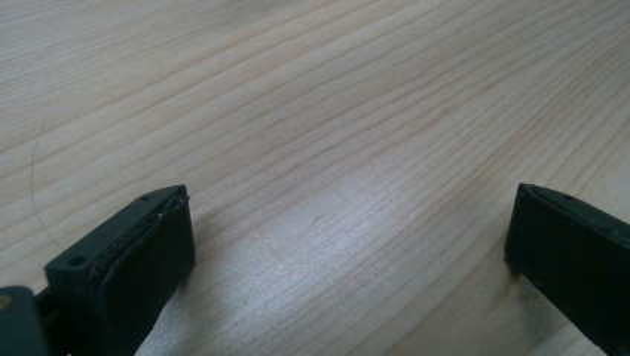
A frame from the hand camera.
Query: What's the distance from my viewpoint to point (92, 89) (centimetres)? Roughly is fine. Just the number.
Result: 13
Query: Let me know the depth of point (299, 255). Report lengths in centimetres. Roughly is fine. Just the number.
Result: 10
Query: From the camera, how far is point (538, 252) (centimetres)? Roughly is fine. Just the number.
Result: 8
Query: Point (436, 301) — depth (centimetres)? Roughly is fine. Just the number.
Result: 9
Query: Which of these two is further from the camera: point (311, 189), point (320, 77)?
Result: point (320, 77)
